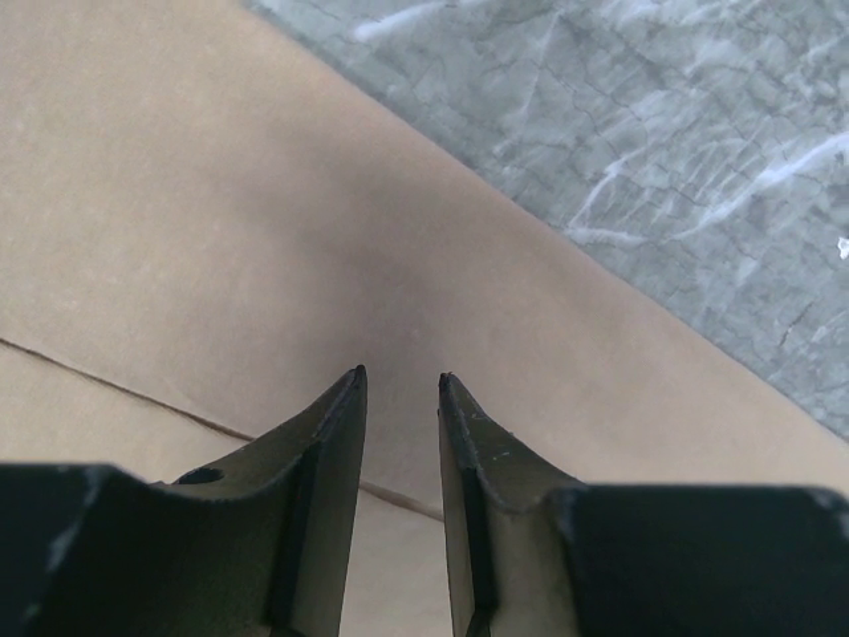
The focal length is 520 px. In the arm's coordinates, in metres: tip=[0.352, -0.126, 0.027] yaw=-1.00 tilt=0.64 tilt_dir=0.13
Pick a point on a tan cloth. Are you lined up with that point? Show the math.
Tan cloth: at (228, 232)
Where the gripper would land if lowered vertically: (389, 365)
Offset right in the picture ≈ -0.043 m
Offset up in the picture ≈ 0.042 m
Picture right, in the arm's axes = (cos(yaw), sin(yaw)) = (cos(-1.00), sin(-1.00)) = (0.540, -0.841)
Picture up, in the arm's axes = (-sin(yaw), cos(yaw)) = (0.841, 0.540)
Move = offset right × picture right + offset up × picture up = -0.043 × (0.540, -0.841) + 0.042 × (0.841, 0.540) = (0.012, 0.059) m
New position = tip + move = (0.352, -0.126) + (0.012, 0.059) = (0.364, -0.067) m
Distance to move = √(0.012² + 0.059²) = 0.060 m
Lined up (within 0.02 m)? 0.060 ≥ 0.02, so no
